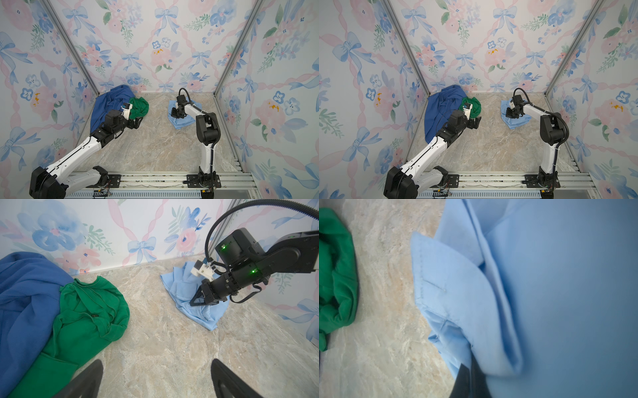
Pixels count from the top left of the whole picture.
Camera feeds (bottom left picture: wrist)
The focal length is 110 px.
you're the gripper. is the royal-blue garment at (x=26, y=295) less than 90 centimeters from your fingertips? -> Yes.
